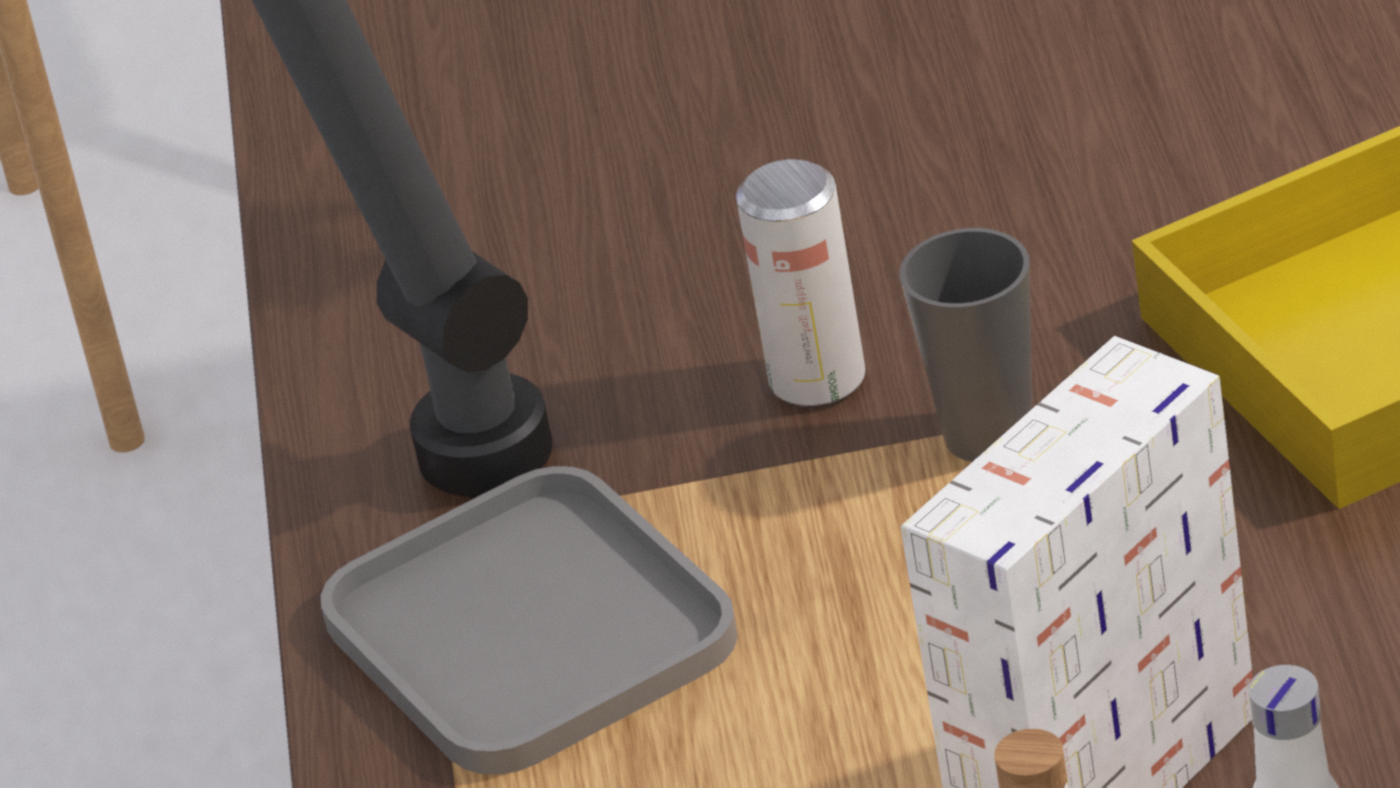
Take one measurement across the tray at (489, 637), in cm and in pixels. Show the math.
Physical span ≈ 17.3 cm
Opposite edges: (386, 693), (670, 542)
Span in pixels = √((670 - 386)² + (693 - 542)²) = 322 px
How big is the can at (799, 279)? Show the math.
Physical span ≈ 14.0 cm
Opposite edges: (781, 161), (820, 406)
Span in pixels = √((820 - 781)² + (406 - 161)²) = 248 px
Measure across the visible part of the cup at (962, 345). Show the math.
Physical span ≈ 5.9 cm
Opposite edges: (921, 357), (1030, 327)
Span in pixels = √((1030 - 921)² + (357 - 327)²) = 113 px
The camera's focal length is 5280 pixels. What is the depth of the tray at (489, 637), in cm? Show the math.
Distance from the camera = focal length × physical span / span in pixels = 5280 × 17.3 / 322 = 283.7 cm
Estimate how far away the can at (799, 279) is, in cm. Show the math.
Distance from the camera = focal length × physical span / span in pixels = 5280 × 14.0 / 248 = 298.1 cm
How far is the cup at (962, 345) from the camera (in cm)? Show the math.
Distance from the camera = focal length × physical span / span in pixels = 5280 × 5.9 / 113 = 275.7 cm
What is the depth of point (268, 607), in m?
3.870
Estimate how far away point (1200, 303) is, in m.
2.809
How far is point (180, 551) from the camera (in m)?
3.938
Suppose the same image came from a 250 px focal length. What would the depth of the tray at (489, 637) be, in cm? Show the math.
Distance from the camera = focal length × physical span / span in pixels = 250 × 17.3 / 322 = 13.4 cm
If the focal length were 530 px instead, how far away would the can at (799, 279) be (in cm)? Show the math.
Distance from the camera = focal length × physical span / span in pixels = 530 × 14.0 / 248 = 29.9 cm
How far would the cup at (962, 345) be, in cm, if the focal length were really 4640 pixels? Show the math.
Distance from the camera = focal length × physical span / span in pixels = 4640 × 5.9 / 113 = 242.3 cm
